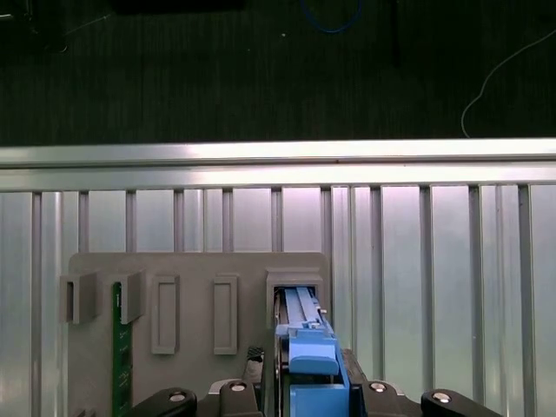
the spot at (451, 162) z distance from camera (cm) = 27.7
the fixture at (192, 265) camera distance (cm) = 26.8
the disk at (304, 334) observed depth (cm) = 13.8
the dark floor at (261, 70) camera depth (cm) = 111.8
the green circuit board at (120, 348) camera range (cm) = 25.3
distance camera to the spot at (156, 157) (cm) = 27.7
the spot at (77, 49) depth estimate (cm) = 113.0
